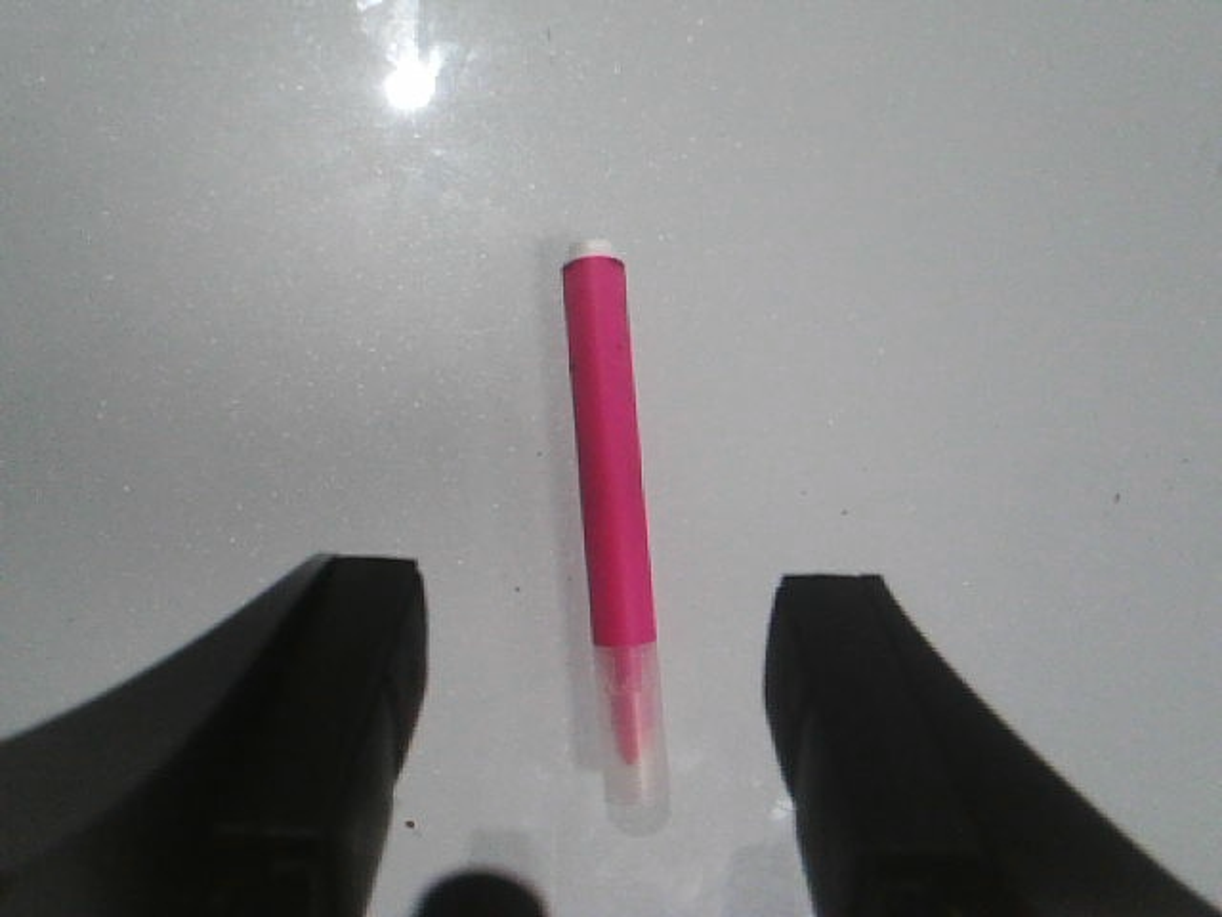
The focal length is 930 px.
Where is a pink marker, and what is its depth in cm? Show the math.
Pixel: (596, 287)
Edge pixels: (590, 241), (638, 801)
Size in the image = √((638 − 590)² + (801 − 241)²) = 562 px
Physical size ≈ 13.5 cm
Distance from the camera = focal length × physical size / size in the image = 930 × 13.5 / 562 = 22.3 cm
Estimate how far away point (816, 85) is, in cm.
25.4
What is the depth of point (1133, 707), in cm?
23.9
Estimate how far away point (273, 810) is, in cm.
7.7
